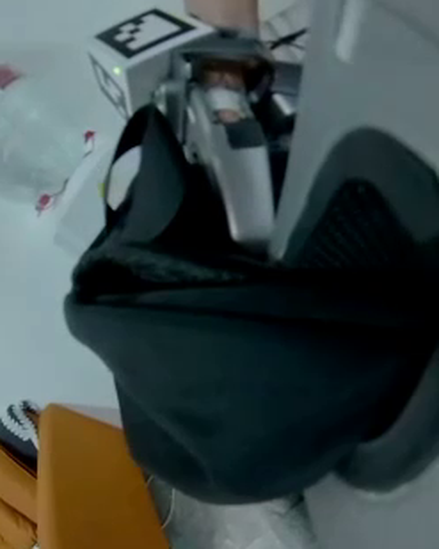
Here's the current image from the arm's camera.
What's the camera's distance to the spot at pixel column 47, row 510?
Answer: 40.1 centimeters
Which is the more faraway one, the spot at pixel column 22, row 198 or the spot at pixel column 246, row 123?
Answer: The spot at pixel column 22, row 198
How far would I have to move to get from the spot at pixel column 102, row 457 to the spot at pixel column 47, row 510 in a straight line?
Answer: 30.6 centimeters
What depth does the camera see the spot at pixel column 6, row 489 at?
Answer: 51.5 centimeters
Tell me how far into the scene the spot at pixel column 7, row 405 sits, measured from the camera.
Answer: 66.2 centimeters
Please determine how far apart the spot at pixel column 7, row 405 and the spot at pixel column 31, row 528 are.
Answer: 46.8 centimeters
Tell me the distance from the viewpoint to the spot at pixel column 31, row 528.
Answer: 50.1 centimeters
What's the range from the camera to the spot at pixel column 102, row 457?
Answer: 70.4 centimeters
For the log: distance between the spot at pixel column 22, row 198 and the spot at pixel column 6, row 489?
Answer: 93.2 centimeters
